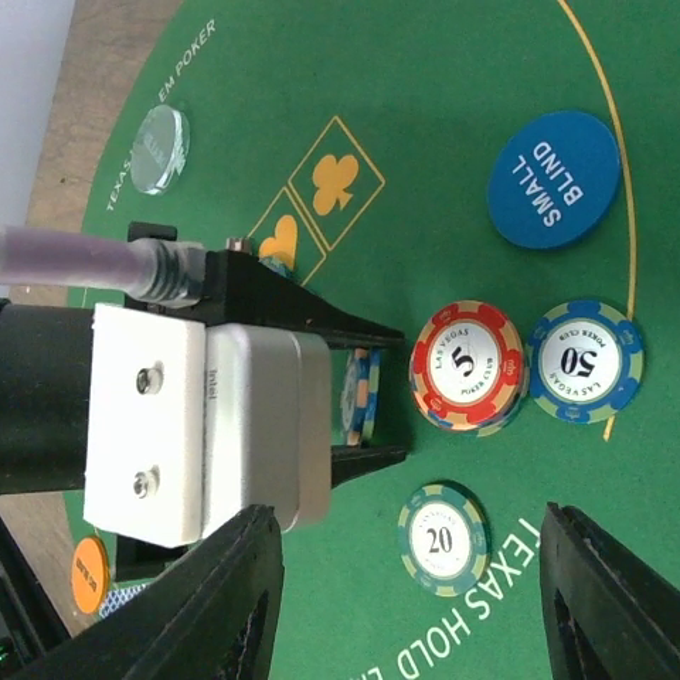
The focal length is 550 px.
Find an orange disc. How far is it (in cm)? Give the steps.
Position in the image: (88, 563)
Endpoints: (90, 536), (90, 612)
Size in the image = 612 - 536 = 76 px
True size ≈ 4.9 cm
Depth = focal length × true size / size in the image = 550 × 4.9 / 76 = 35.5 cm
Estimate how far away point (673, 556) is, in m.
0.158
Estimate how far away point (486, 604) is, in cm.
19.3
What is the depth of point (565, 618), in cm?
8.2
